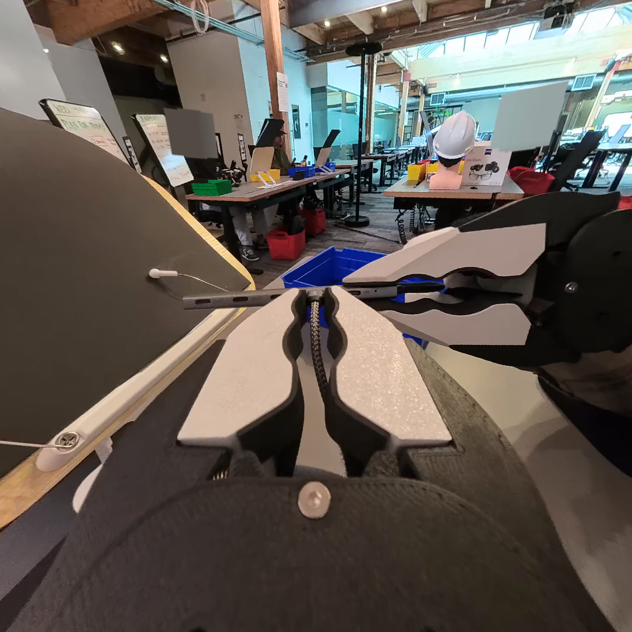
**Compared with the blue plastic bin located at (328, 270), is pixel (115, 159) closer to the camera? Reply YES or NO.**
YES

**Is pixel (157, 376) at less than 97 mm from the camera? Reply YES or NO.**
NO

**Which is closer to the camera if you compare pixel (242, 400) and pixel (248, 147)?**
Pixel (242, 400)

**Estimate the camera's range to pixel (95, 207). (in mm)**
288 mm

